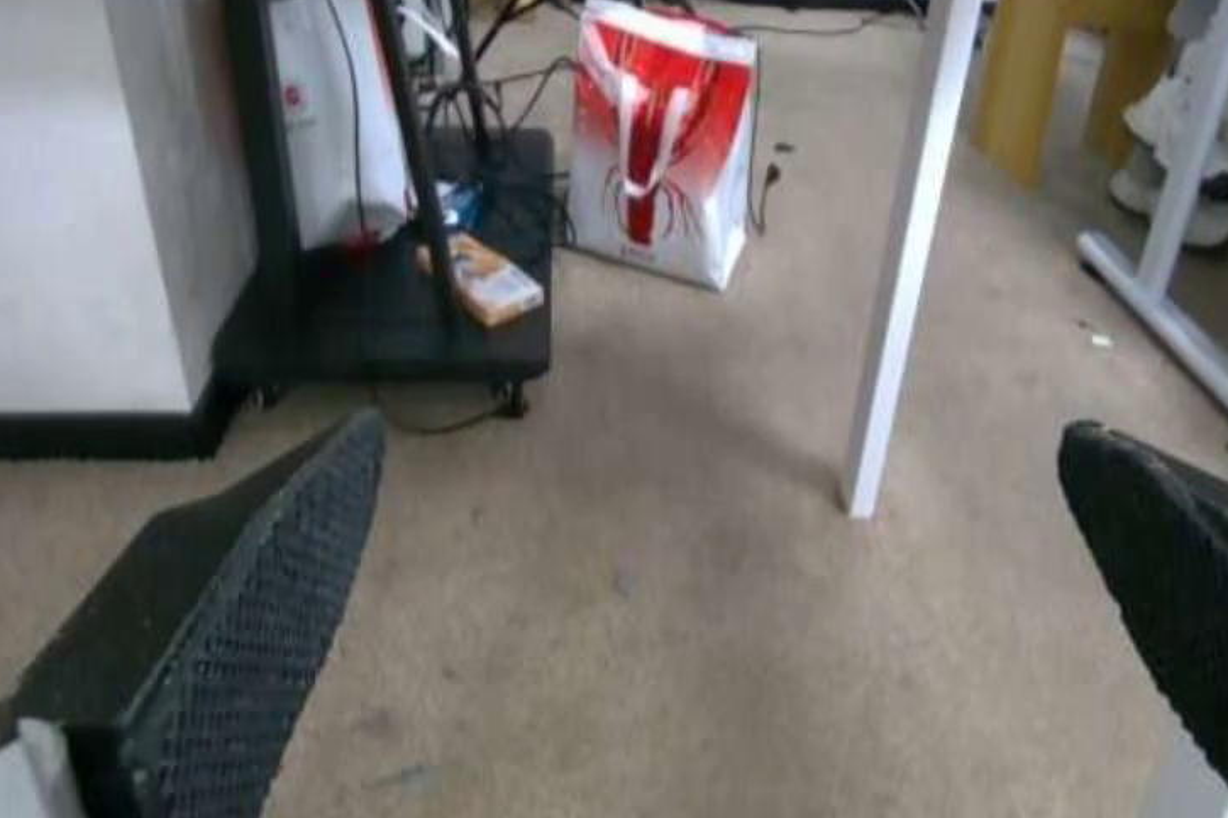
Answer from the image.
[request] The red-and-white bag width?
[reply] 0.9 feet
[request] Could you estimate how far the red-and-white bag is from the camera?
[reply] 4.2 feet
